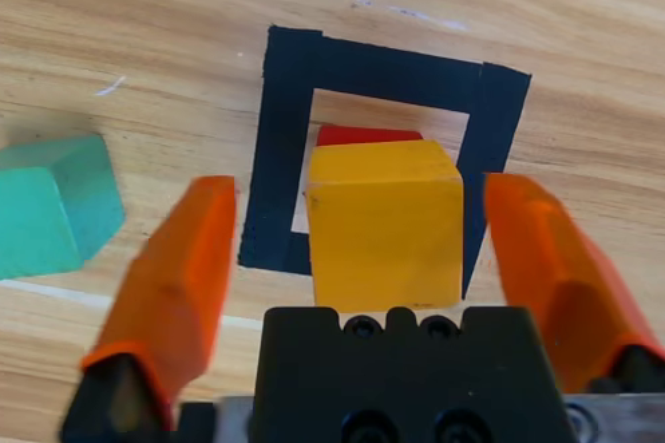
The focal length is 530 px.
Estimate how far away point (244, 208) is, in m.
0.221
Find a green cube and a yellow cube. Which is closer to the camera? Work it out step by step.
Green cube: at (34, 206), depth ≈ 17.7 cm
Yellow cube: at (384, 200), depth ≈ 13.4 cm
Comparison: 13.4 < 17.7
Answer: yellow cube
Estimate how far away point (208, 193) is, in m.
0.131
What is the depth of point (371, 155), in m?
0.150
